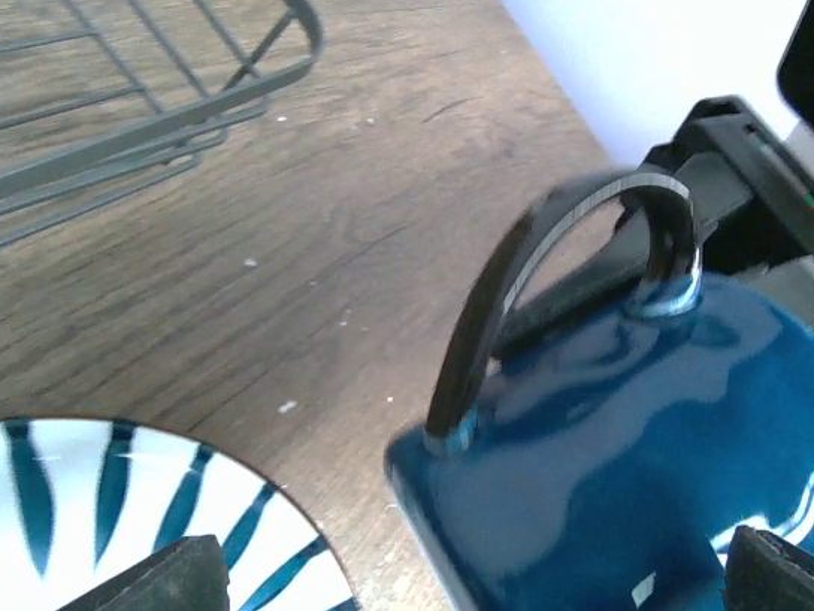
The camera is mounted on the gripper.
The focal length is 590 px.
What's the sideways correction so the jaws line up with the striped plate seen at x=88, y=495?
For the striped plate seen at x=88, y=495: 12.4 cm left.
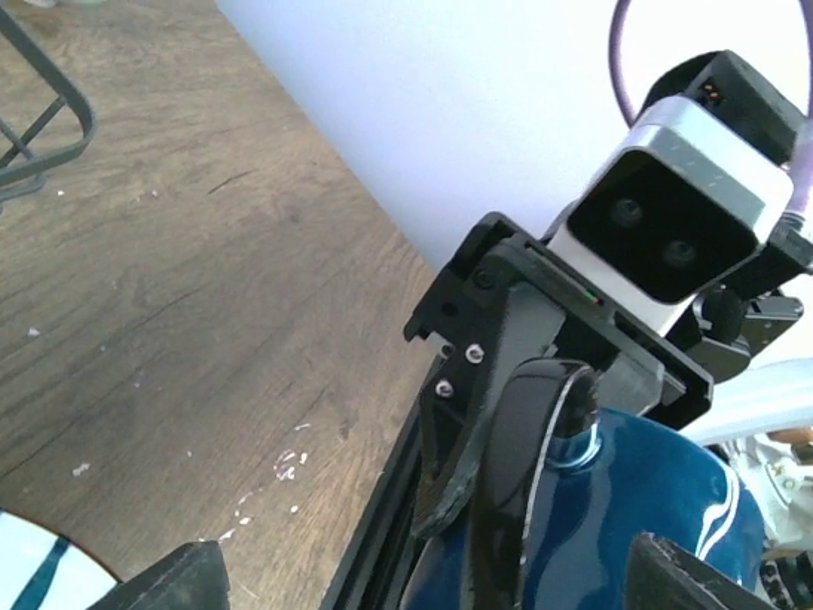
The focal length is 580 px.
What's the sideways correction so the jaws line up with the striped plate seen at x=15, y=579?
For the striped plate seen at x=15, y=579: 15.0 cm left.
